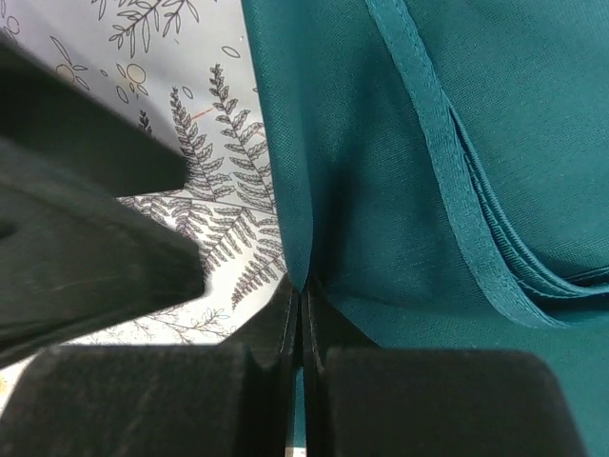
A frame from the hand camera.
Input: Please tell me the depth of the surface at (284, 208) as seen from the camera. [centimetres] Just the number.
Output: 13.3
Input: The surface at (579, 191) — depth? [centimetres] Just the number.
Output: 11.5
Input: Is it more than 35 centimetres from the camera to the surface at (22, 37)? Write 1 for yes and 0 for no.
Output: 0
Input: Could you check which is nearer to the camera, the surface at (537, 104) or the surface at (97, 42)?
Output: surface at (537, 104)
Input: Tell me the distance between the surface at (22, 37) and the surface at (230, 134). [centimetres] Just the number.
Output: 9.4
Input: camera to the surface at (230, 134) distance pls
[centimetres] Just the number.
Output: 13.8
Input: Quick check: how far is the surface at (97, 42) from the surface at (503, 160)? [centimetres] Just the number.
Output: 15.1
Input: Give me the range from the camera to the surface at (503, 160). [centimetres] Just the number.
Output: 11.9
